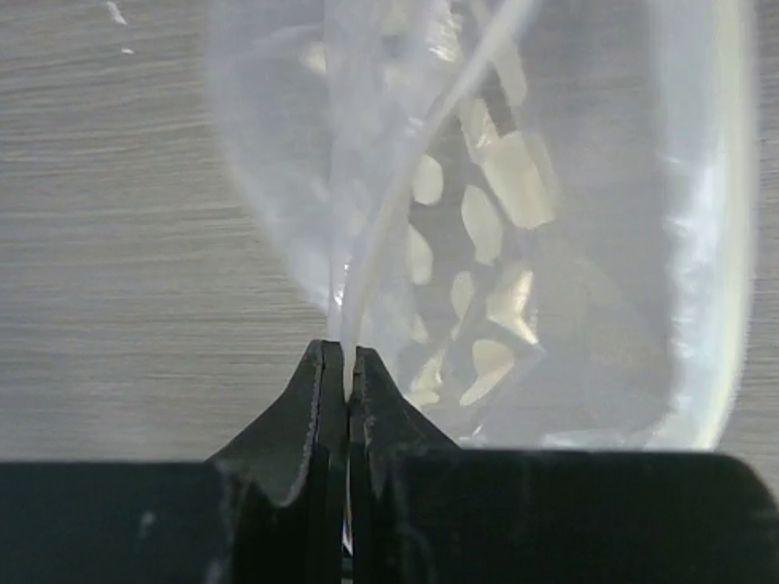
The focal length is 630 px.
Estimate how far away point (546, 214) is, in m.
0.299
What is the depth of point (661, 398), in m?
0.332
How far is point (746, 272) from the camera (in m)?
0.293
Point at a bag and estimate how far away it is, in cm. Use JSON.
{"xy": [482, 101], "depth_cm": 28.0}
